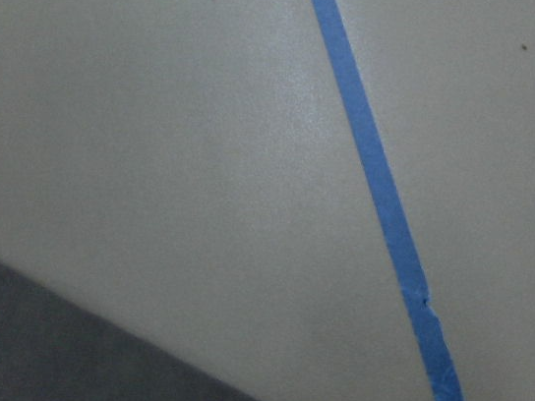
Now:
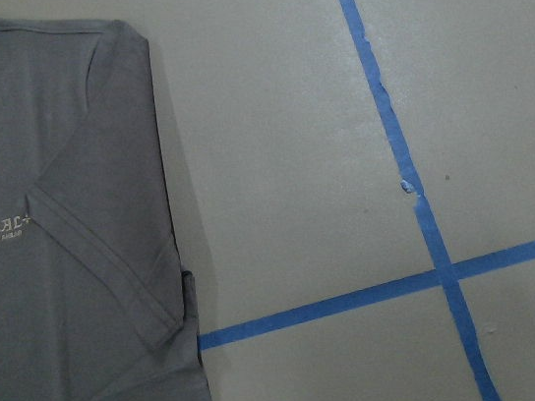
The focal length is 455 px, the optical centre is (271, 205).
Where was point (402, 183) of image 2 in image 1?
out of view
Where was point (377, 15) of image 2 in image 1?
[447, 250]
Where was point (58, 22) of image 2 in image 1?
out of view
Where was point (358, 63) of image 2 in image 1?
[413, 353]
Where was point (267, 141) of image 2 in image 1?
out of view
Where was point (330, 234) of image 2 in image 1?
out of view
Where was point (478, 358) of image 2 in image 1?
out of view
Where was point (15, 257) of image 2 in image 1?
out of view
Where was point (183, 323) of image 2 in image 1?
out of view
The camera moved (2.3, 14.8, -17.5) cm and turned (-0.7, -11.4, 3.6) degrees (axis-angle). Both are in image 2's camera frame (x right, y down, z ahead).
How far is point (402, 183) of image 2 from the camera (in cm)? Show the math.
In image 1: out of view, so can't triangulate
Depth ≈ 29.6 cm
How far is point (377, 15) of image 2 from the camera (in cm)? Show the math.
In image 1: (447, 250)
Lens distortion: small
With the camera's turn undone = (447, 250) rotated by (0.7, 11.4, -3.6) degrees = (564, 234)
Disparity in y = 234 − 15 = 219 px
Pixels from centre = 234 − 205 = 29 px
Depth = (focal length × move down − pixels from centre × move ahead) / disparity = (455 × 14.8 − 29 × (-17.5)) / 219 = (6734 − (-507.5)) / 219 = 7241.5 / 219 = 33.1 cm
